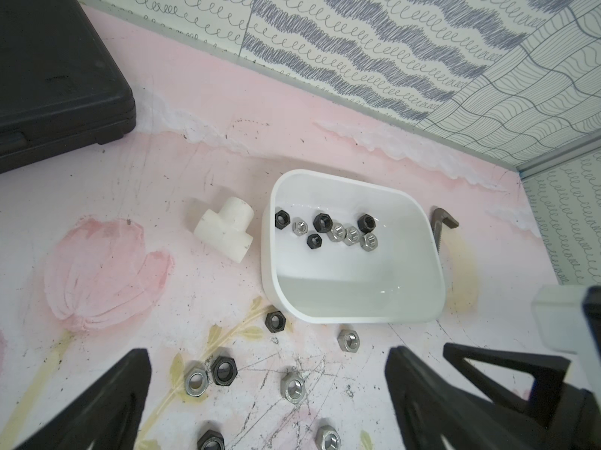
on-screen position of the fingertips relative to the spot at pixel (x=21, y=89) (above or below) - Below
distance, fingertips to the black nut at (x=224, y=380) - 19.2 cm
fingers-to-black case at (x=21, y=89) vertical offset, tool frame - 8.4 cm up
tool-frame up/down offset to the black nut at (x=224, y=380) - 16.0 cm down
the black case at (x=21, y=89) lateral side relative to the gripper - Left
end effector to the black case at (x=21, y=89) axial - 19.2 cm
